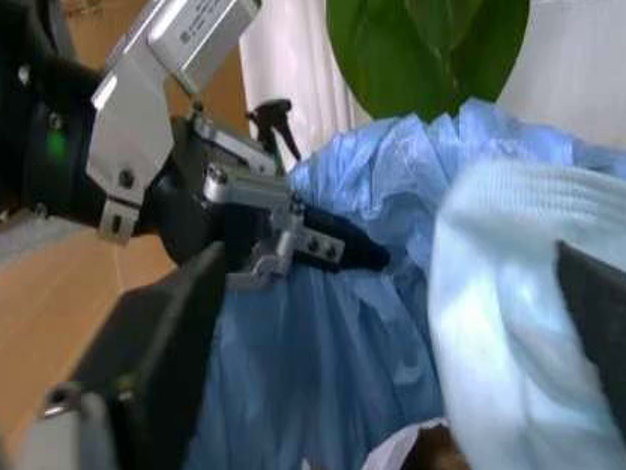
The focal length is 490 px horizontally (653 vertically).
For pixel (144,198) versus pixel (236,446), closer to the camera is pixel (144,198).
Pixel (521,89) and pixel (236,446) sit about 29.1 centimetres from each other.
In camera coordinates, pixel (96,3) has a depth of 87.8 centimetres.
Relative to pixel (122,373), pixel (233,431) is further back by 17.3 centimetres.
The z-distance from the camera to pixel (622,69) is 35.3 centimetres.
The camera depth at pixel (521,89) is 37.4 centimetres.
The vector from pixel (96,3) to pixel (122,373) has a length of 92.8 centimetres.
